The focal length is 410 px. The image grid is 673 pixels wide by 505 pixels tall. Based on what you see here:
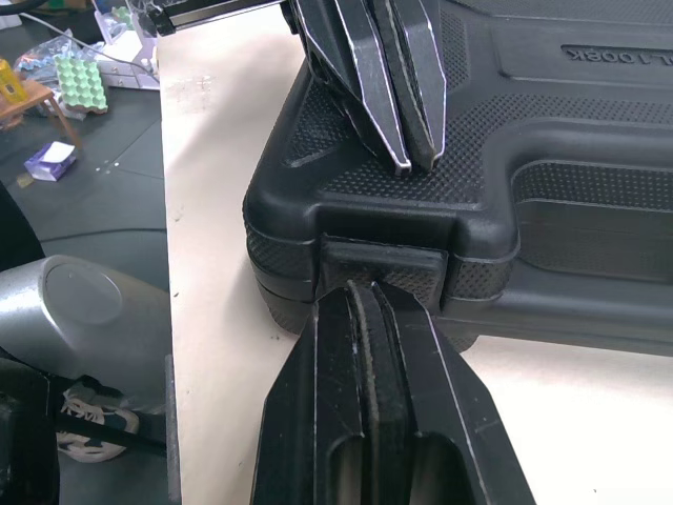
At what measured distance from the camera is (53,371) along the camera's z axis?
0.287m

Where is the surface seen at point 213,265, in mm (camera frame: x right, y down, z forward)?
(-47, 4, 159)

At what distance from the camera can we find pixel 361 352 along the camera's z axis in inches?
2.58

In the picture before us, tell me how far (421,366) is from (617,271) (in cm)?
9.4

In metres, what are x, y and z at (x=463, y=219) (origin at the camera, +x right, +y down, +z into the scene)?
(0.029, -0.008, 0.093)

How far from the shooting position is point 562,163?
0.119 metres

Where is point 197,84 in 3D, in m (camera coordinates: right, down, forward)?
(-0.086, -0.105, 0.256)

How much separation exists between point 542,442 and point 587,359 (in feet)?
0.105

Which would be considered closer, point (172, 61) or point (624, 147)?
point (624, 147)

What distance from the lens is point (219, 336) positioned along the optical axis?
5.49 inches

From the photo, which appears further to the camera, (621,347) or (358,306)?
(621,347)

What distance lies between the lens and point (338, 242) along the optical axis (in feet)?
0.335

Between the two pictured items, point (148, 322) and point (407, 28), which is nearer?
point (407, 28)

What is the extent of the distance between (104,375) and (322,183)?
0.289 metres

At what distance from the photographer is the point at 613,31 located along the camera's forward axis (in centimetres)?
15.4

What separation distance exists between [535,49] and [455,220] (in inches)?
3.66

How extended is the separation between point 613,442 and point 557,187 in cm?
7.4

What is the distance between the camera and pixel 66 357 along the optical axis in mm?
282

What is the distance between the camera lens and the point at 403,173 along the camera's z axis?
0.101 m

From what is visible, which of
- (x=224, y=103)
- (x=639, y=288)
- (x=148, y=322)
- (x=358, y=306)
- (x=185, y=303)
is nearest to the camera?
(x=358, y=306)

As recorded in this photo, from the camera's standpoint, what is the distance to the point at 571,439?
0.373 ft

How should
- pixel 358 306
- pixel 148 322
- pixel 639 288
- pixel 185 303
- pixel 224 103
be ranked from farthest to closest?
1. pixel 148 322
2. pixel 224 103
3. pixel 185 303
4. pixel 639 288
5. pixel 358 306

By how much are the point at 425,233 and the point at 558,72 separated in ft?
0.276
